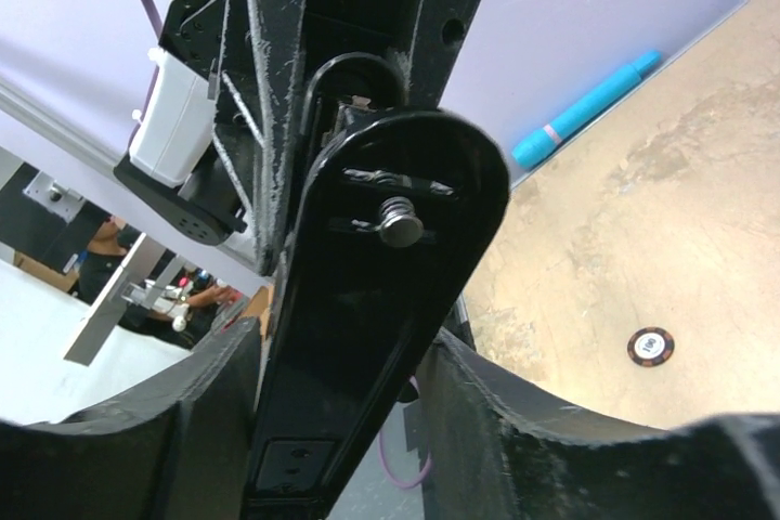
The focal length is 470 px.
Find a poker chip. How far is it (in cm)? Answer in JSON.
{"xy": [650, 346], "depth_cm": 43.8}
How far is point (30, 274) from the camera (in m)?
2.841
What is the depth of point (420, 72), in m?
0.146
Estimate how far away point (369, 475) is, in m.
0.636
